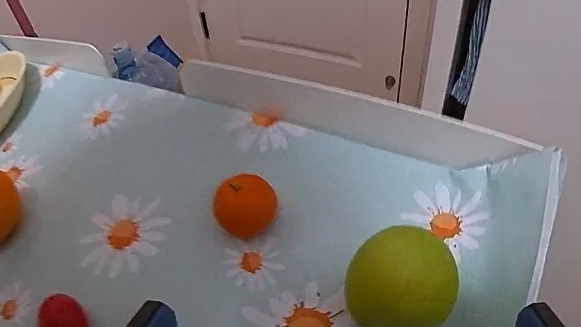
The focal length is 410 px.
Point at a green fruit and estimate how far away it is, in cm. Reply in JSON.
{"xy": [401, 279], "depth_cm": 16.2}
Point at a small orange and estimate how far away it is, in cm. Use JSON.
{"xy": [244, 202], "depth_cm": 21.0}
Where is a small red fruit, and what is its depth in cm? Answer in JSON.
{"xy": [62, 318], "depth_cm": 16.6}
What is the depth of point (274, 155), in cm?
26.5
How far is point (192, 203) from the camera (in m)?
0.243
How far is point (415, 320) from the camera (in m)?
0.162
